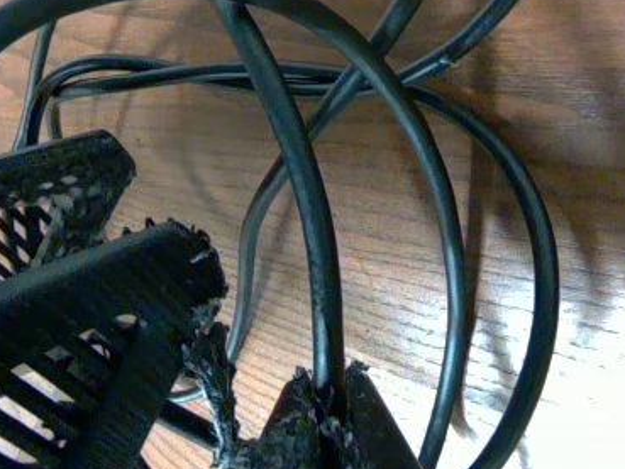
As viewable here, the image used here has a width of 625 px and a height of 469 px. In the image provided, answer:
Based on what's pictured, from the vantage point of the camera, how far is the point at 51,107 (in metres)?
0.26

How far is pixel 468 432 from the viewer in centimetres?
13.7

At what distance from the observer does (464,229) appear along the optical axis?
127 millimetres

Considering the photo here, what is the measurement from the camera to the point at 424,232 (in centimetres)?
13.4

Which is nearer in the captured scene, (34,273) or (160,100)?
(34,273)

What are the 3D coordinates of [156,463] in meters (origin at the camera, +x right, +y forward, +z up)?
(-0.073, 0.257, -0.107)

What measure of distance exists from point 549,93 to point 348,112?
5.2cm

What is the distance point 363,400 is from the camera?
0.08m

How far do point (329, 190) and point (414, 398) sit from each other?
60 mm

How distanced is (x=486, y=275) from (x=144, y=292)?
77mm

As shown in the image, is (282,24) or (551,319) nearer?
(551,319)

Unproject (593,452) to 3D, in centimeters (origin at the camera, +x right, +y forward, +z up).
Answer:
(6.0, 11.6, -4.6)

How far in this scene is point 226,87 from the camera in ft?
0.57

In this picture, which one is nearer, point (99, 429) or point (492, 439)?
point (99, 429)

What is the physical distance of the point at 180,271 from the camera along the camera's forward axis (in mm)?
88

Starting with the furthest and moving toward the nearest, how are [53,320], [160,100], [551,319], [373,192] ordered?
[160,100], [373,192], [551,319], [53,320]

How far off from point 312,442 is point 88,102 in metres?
0.21

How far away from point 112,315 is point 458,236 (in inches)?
2.90

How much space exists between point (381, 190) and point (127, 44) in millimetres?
127

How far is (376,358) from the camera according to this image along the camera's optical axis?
153 millimetres

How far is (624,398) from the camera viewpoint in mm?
110

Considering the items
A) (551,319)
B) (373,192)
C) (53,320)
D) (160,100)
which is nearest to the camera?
(53,320)

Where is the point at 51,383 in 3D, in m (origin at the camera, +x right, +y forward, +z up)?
(-0.038, 0.080, -0.022)
